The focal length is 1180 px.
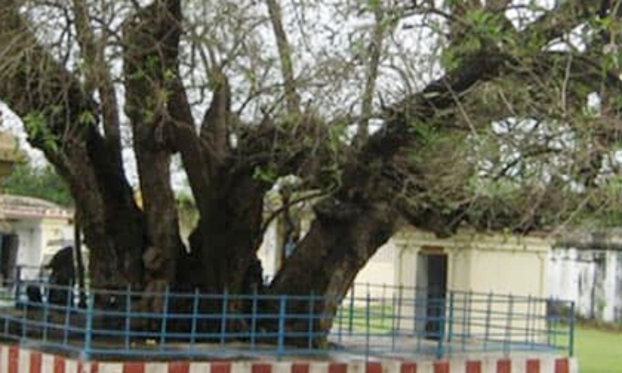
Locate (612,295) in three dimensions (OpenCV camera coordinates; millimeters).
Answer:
(9317, 3362, 36243)

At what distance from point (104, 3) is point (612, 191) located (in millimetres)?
5021

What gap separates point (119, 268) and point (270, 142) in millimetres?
2416

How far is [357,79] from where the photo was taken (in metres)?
10.8

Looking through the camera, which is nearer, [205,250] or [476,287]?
[205,250]

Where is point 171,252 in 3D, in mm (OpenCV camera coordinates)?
(-1540, 727, 13082)

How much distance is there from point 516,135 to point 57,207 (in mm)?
33193

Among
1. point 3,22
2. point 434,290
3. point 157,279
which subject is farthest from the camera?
point 434,290

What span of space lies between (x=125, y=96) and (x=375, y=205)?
287 cm

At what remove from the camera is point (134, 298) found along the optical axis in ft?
42.7

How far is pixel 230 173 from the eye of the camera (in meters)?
12.9

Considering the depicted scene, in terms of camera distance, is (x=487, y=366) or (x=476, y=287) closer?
(x=487, y=366)

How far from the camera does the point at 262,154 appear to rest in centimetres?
1227

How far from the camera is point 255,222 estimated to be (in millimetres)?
13531

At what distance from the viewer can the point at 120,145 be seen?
13106 millimetres

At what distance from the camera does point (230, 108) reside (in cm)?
1278

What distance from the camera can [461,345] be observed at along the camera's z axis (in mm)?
14594

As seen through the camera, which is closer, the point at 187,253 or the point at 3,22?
the point at 3,22

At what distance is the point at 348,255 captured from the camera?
13.4 metres

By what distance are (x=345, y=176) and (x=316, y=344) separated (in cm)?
238

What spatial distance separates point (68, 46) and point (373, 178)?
330cm

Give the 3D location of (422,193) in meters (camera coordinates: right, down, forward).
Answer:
(1.09, 0.06, 11.49)

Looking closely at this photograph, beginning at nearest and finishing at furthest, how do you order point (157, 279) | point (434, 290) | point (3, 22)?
point (3, 22)
point (157, 279)
point (434, 290)
